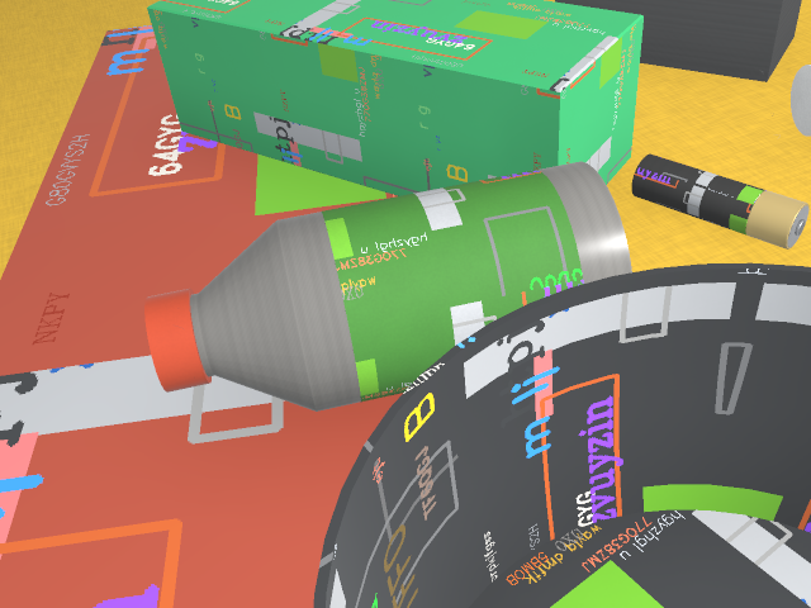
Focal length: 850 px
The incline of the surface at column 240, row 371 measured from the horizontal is 84 deg.
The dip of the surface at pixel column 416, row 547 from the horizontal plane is 86 deg.
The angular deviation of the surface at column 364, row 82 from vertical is 0 deg.
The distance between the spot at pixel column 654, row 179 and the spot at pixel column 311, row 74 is 15 centimetres.
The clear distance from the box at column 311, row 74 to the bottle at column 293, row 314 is 2 centimetres.
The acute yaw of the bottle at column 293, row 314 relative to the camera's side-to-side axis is 12 deg.
